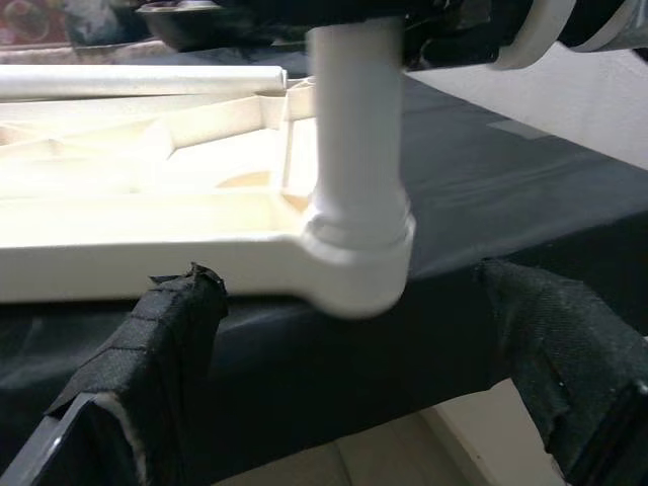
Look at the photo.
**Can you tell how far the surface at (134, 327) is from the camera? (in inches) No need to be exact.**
3 inches

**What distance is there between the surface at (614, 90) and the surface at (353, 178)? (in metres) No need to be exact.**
0.36 metres

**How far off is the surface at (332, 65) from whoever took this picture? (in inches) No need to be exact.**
6 inches

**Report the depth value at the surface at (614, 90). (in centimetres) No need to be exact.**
38 centimetres

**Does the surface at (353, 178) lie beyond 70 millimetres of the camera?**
yes

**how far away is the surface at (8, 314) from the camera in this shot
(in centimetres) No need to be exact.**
21 centimetres

